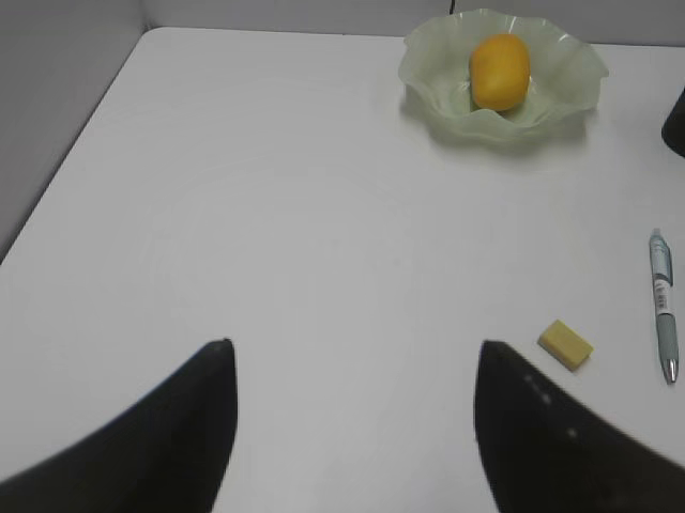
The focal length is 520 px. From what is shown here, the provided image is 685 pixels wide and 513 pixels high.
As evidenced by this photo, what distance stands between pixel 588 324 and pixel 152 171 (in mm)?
411

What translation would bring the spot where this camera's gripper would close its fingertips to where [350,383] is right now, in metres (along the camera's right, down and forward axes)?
(0.003, 0.067, 0.253)

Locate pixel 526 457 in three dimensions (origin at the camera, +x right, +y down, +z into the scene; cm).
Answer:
(3.1, 3.7, 9.0)

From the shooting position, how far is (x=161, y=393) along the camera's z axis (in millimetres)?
92

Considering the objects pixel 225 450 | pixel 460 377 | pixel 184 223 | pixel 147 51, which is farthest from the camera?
pixel 147 51

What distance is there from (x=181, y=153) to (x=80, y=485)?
500 millimetres

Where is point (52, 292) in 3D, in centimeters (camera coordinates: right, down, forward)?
(-23.1, 4.3, 42.3)

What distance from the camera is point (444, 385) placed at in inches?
14.64

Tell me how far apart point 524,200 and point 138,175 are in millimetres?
369

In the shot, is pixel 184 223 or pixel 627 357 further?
pixel 184 223

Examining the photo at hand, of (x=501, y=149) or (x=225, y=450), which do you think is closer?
(x=225, y=450)

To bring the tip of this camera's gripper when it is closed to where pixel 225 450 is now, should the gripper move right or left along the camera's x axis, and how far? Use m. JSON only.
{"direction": "left", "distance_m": 0.027}

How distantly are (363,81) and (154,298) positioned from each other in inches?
13.92

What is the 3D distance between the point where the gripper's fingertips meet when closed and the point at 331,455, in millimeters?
244

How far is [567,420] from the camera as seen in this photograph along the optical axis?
0.084m

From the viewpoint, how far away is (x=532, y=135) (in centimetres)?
55.1

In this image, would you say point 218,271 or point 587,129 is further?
point 587,129

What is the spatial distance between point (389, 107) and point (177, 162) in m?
0.236

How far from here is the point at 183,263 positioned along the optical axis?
442 mm

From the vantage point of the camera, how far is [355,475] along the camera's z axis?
0.333 metres

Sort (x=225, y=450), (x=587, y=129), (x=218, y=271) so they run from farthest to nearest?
(x=587, y=129), (x=218, y=271), (x=225, y=450)

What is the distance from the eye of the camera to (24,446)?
0.344m

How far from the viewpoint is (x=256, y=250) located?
1.482ft

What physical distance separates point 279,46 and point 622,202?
437 mm

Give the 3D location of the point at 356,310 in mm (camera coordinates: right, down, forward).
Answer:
(11, 57, 412)

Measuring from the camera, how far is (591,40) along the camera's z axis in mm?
675

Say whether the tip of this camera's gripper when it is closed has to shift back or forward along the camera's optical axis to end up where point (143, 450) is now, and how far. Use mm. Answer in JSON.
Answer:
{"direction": "back", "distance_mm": 45}
